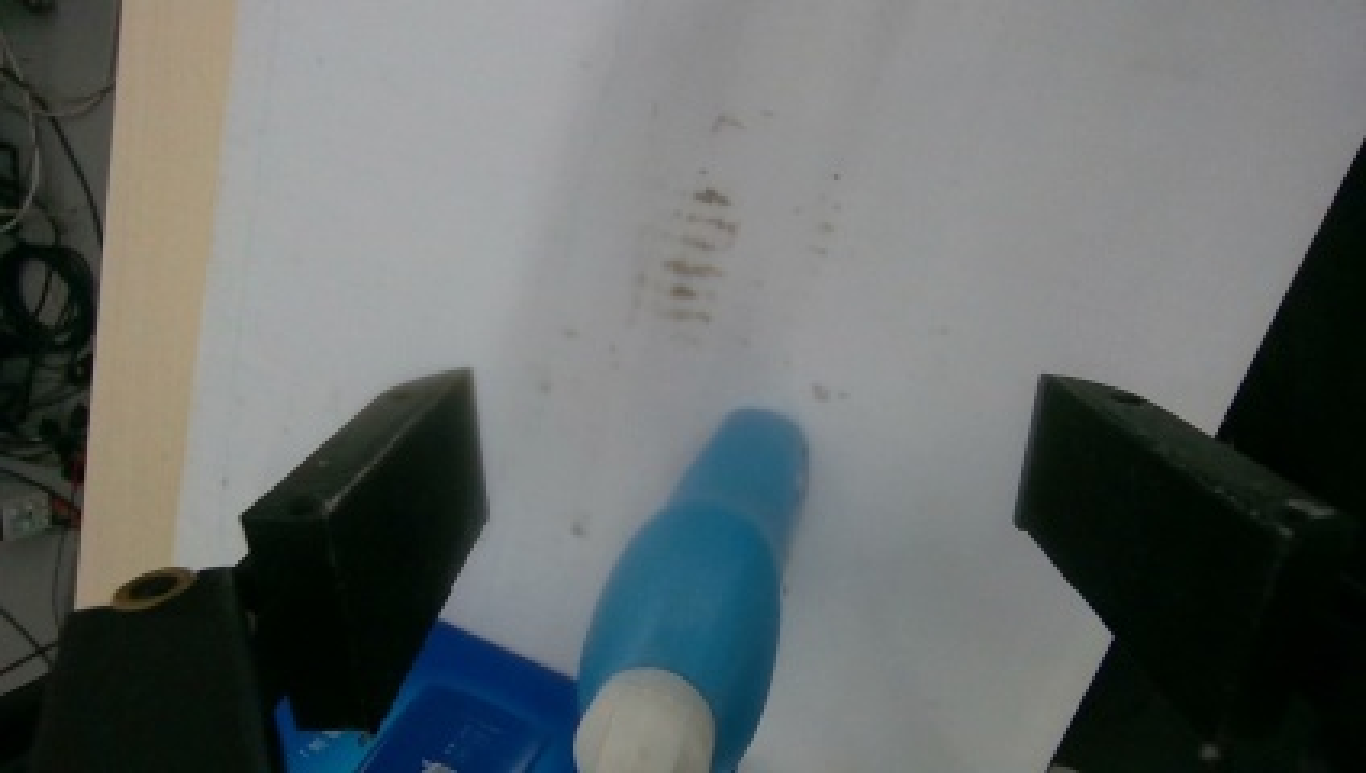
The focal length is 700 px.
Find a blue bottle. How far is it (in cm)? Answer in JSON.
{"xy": [681, 648], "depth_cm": 17.6}
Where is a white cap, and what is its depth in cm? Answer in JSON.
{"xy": [645, 729], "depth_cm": 16.0}
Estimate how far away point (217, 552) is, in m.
0.418
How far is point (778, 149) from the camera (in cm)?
31.0
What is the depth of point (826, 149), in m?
0.306
